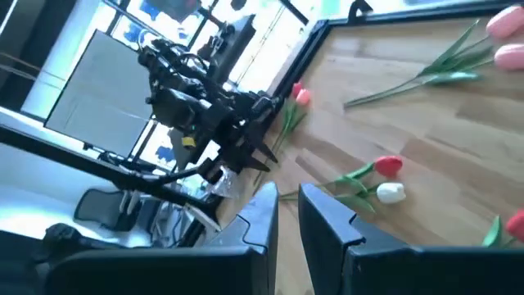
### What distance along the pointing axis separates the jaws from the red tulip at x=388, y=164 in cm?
31 cm

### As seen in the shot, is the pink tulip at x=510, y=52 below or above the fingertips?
above

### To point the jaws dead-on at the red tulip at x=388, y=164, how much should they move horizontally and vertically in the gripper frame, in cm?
19 cm right and 13 cm down

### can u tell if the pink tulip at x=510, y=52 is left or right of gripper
right

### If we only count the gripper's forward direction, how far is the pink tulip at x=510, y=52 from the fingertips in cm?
30 cm

